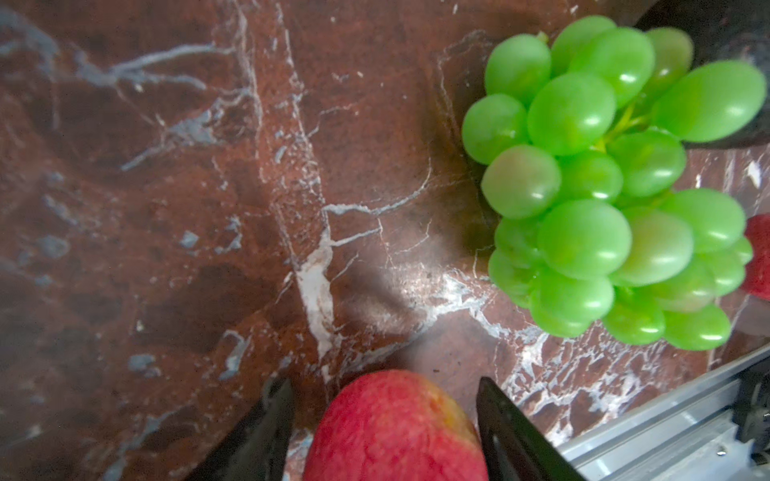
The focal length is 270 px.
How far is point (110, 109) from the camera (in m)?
0.069
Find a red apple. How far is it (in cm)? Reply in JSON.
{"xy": [394, 429], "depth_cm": 7.5}
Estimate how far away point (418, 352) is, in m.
0.116
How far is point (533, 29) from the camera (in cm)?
10.9
